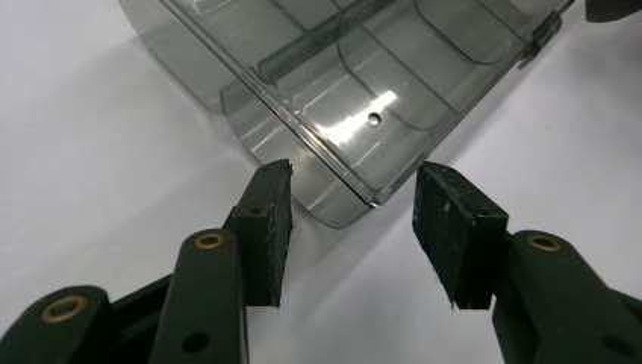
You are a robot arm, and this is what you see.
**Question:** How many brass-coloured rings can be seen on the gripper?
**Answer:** Three brass-coloured rings can be seen on the gripper.

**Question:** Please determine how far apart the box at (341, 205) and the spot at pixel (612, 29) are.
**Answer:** 219 millimeters

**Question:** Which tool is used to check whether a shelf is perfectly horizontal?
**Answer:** A spirit level

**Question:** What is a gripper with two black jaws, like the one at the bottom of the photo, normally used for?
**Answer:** It is normally used for grasping and holding objects so they can be picked up or moved.

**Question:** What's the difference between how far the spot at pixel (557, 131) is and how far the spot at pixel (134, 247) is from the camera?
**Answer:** 58 millimeters

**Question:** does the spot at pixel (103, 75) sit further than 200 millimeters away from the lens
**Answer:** nope

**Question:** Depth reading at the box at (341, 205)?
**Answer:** 128 millimeters

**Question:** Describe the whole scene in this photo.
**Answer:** A smoky, see-through plastic item with raised edges and molded lines lies on a plain white surface. Two black gripper jaws reach in from the bottom, on either side of its nearest corner. A bright reflection shines on the plastic.

